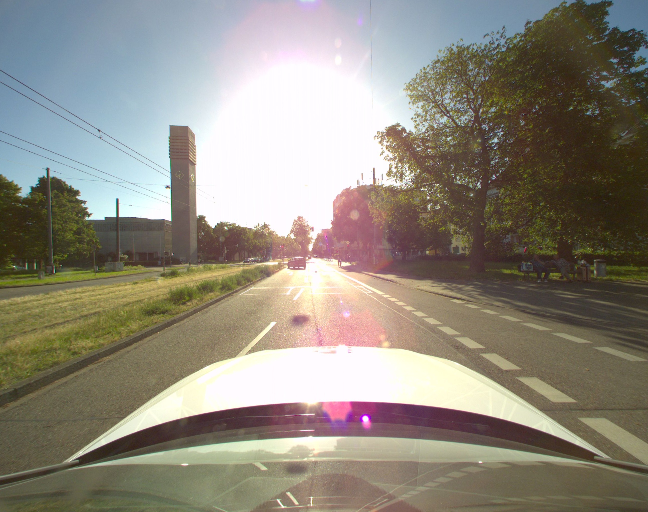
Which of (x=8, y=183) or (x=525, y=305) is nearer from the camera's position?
(x=525, y=305)

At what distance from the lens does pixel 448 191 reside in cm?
1261

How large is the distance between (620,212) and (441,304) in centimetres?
1076

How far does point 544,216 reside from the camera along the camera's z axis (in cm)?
1887

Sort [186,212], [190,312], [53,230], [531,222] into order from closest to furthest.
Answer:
[190,312] → [531,222] → [53,230] → [186,212]

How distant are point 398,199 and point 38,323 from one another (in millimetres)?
17072

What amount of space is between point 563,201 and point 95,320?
19.6m

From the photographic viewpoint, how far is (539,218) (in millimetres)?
19249

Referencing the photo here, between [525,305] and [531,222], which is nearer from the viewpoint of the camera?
[525,305]

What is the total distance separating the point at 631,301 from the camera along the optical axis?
6.73 meters

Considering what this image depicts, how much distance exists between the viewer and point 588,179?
1368 centimetres

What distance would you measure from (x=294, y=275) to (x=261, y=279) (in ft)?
11.0

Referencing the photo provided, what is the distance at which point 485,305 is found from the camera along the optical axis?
7.05m

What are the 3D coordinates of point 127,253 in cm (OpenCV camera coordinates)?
(-6603, -50, 7945)

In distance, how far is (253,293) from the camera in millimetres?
10032

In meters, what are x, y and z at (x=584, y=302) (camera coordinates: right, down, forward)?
(7.31, 1.34, 6.91)

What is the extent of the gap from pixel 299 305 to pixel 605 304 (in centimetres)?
843

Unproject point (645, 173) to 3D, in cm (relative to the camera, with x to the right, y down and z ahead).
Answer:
(1532, -387, 1172)

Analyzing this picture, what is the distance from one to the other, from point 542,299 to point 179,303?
35.2ft

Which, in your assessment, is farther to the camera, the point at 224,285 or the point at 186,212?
the point at 186,212

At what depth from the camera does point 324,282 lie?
13.8 meters

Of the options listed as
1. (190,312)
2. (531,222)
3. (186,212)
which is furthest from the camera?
(186,212)

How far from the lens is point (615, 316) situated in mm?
5710
